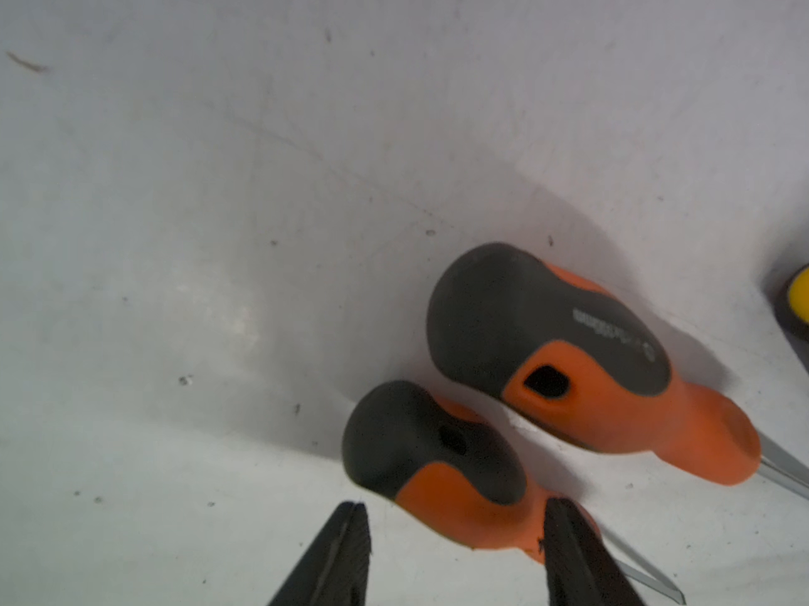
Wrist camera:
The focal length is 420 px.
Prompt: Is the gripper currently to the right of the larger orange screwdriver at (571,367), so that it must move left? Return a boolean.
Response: False

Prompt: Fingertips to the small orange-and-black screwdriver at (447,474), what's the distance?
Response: 17 millimetres

